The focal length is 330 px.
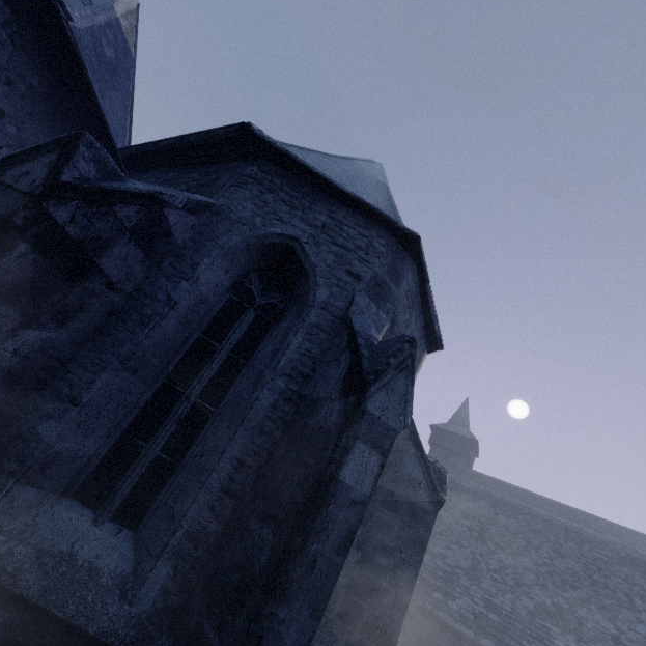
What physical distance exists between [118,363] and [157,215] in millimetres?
1570

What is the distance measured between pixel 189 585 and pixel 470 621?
1311 centimetres

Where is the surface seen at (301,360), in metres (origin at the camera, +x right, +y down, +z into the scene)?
(-0.25, 0.42, 3.75)

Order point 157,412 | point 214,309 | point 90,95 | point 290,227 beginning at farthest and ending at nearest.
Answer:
point 90,95 > point 290,227 > point 214,309 > point 157,412

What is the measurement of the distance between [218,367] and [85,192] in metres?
2.16

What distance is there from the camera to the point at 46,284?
2.75 m

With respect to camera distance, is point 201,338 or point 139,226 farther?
point 201,338

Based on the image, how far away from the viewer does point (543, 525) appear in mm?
16355

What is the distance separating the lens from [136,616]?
2.62 m

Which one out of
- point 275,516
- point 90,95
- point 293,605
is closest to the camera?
point 293,605

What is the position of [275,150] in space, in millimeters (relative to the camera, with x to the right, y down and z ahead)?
(-670, -2426, 4685)

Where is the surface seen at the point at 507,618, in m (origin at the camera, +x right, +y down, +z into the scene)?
(6.38, 10.21, 11.44)

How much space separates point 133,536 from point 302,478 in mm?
1896

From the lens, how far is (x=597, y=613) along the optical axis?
1190cm

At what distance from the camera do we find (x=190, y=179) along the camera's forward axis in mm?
5251

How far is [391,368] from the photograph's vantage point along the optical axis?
301 centimetres

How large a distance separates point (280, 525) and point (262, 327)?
239 cm

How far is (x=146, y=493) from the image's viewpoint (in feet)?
11.0

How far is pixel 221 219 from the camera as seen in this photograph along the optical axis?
13.8ft

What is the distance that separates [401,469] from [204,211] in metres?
4.95

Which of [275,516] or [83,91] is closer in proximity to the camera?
[275,516]

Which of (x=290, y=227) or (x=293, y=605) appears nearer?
(x=293, y=605)

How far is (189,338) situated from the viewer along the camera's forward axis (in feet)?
12.8
